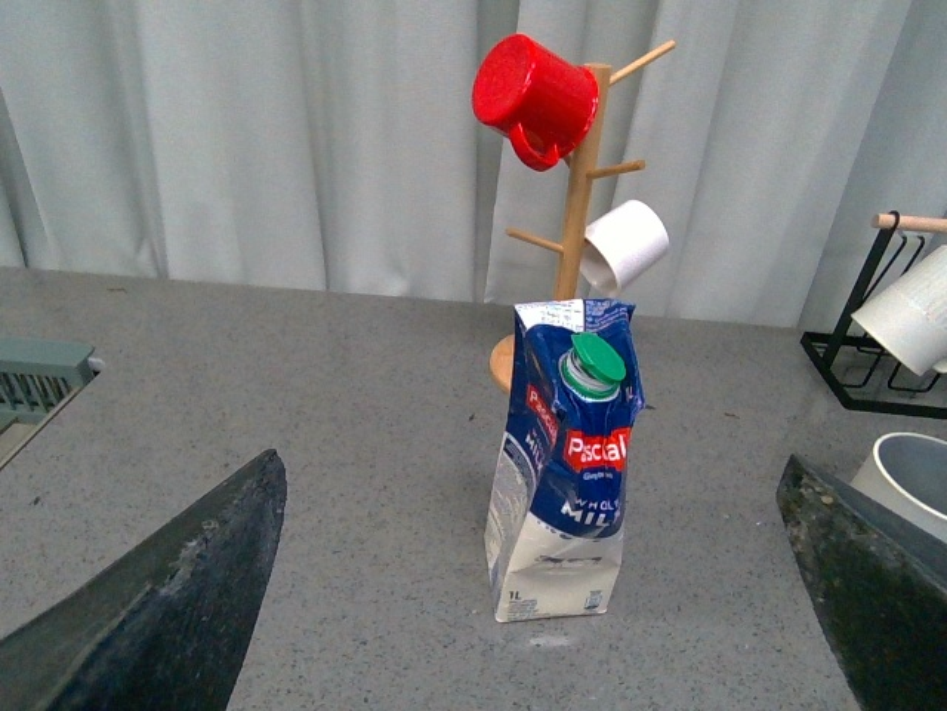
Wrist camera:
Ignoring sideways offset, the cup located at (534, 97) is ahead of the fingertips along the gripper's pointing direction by 37.1 centimeters.
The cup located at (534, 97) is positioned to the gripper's right.
